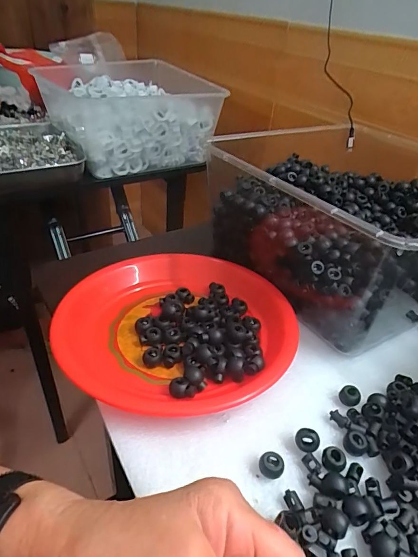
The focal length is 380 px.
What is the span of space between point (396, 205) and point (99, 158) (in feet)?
1.573

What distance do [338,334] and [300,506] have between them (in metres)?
0.165

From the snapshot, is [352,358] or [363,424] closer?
[363,424]

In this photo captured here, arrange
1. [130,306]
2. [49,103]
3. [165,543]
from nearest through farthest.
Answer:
[165,543] → [130,306] → [49,103]

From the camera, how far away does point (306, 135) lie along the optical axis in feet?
1.835

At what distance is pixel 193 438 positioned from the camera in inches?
11.51

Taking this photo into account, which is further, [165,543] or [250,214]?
[250,214]

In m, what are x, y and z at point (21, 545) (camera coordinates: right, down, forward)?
(-0.094, 0.133, 0.187)

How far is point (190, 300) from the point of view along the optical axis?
420mm

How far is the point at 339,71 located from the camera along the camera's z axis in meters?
0.751

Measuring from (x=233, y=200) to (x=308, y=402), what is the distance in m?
0.241

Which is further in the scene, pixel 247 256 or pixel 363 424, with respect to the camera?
pixel 247 256

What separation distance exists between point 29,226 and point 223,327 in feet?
2.093

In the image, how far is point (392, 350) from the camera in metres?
0.392

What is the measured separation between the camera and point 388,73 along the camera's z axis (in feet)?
2.454

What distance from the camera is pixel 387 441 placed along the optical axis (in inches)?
11.55

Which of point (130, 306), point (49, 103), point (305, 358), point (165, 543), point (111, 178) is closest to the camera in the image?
point (165, 543)

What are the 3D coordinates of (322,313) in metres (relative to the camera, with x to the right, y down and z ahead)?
(0.114, 0.035, 0.382)

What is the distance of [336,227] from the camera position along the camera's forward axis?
42.5 centimetres

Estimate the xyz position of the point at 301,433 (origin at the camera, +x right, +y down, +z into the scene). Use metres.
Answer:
(0.070, 0.118, 0.288)

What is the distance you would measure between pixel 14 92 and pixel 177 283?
75.5 cm

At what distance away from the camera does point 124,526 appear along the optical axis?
0.177 meters

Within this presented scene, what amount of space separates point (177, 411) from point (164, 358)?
0.215 feet
